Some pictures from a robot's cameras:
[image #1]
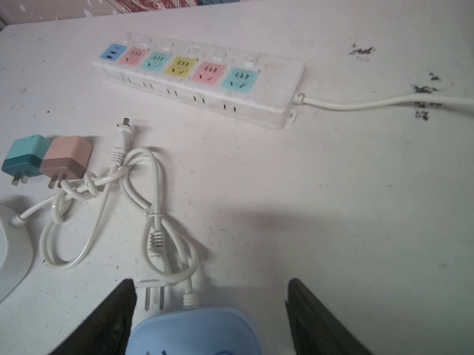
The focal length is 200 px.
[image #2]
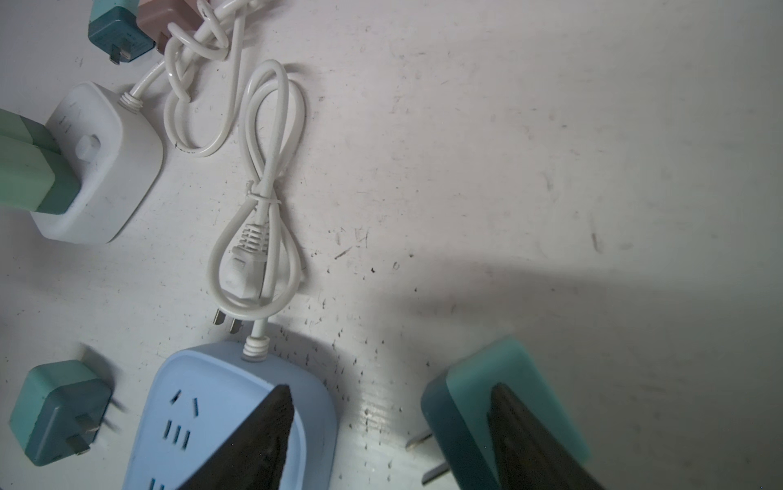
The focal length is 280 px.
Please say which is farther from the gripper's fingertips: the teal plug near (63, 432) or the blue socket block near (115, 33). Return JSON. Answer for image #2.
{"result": "blue socket block"}

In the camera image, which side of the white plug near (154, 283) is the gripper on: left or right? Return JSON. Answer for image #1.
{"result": "right"}

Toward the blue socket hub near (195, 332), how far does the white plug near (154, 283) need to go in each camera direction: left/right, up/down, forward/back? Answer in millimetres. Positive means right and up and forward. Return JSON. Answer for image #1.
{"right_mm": 35, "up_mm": -15, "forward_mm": -30}

